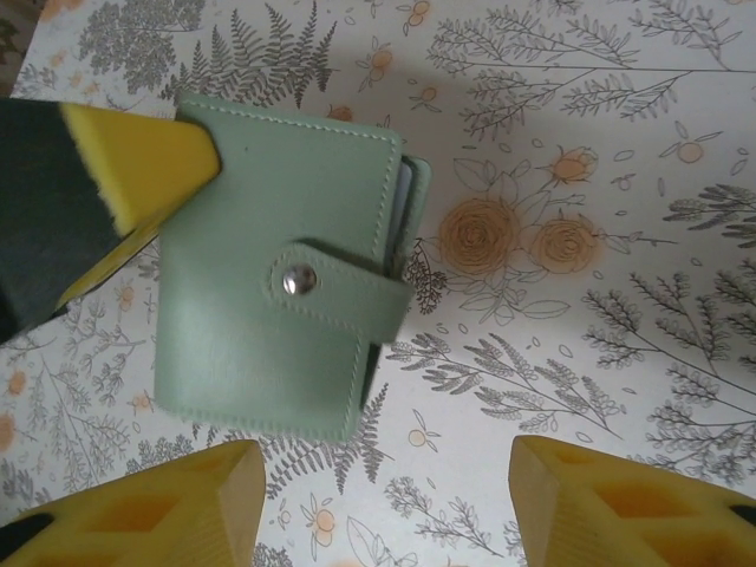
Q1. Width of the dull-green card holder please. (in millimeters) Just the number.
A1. 82

